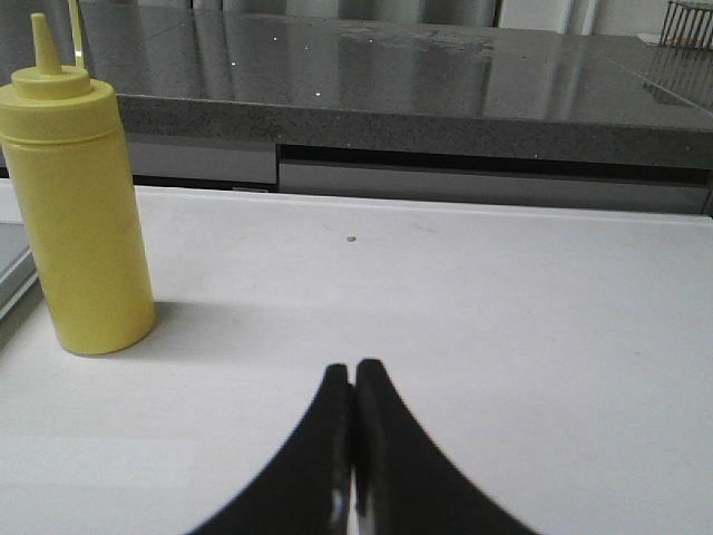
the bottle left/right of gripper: Left.
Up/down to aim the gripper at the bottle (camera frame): Up.
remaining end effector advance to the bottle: 19.0 centimetres.
